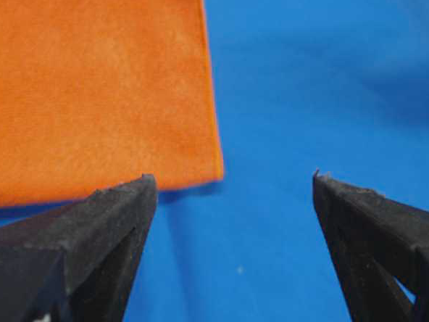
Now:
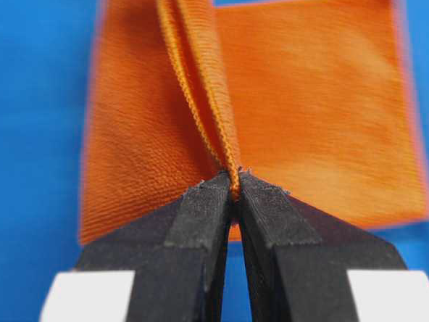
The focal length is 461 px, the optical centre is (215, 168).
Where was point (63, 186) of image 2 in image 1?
out of view
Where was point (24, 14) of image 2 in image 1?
out of view
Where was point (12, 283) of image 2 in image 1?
out of view
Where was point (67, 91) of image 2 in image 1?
out of view
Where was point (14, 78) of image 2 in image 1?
out of view
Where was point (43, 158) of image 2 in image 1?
out of view
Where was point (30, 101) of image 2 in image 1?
out of view
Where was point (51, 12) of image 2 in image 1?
out of view
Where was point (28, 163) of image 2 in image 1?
out of view
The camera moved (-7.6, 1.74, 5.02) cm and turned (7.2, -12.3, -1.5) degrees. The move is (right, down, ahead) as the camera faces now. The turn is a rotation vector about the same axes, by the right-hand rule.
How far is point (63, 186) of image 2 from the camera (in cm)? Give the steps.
In image 1: out of view, so can't triangulate
Depth ≈ 25.6 cm
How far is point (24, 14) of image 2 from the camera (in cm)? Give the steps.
In image 1: out of view, so can't triangulate
Depth ≈ 29.7 cm
